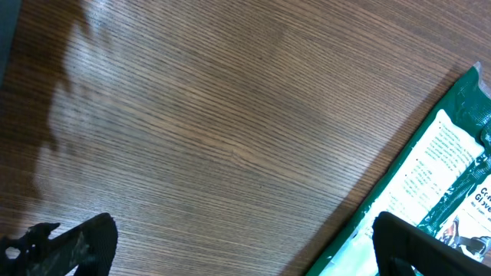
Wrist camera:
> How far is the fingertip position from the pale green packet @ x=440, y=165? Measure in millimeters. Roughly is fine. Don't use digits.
One hundred ninety-five millimetres
